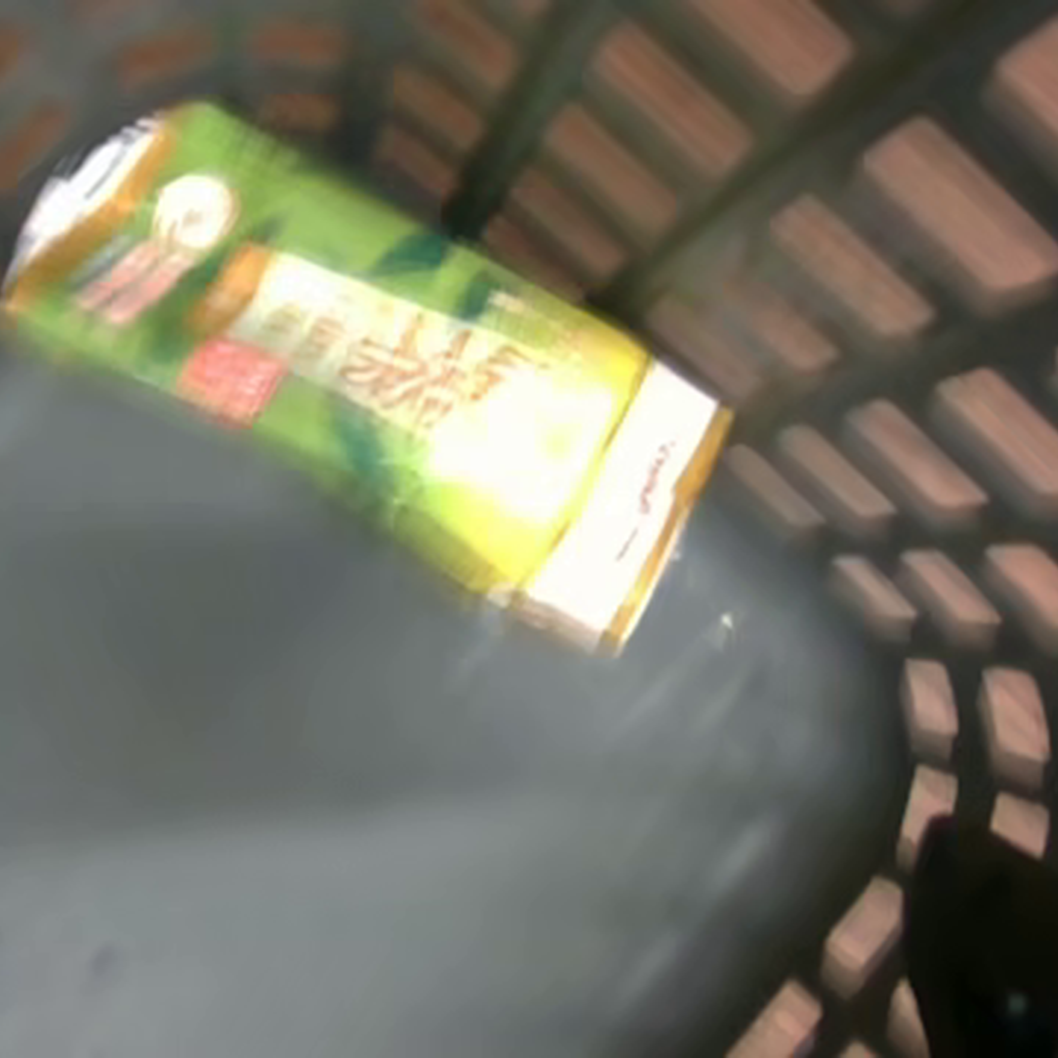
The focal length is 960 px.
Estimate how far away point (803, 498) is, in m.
0.19
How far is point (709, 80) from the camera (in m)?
0.12
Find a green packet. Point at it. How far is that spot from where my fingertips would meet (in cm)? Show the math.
Where the fingertips would meet: at (387, 869), depth ≈ 9.5 cm
Green packet: at (221, 277), depth ≈ 18.6 cm
Ahead = object depth - fingertip depth = 18.6 - 9.5 = 9.1 cm
Right of the fingertips ≈ -3.3 cm
Down from the fingertips ≈ -8.3 cm
Straight-line distance = sqrt(ahead^2 + right^2 + down^2) = sqrt(9.1^2 + (-3.3)^2 + (-8.3)^2) = 12.8 cm
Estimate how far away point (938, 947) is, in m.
0.08
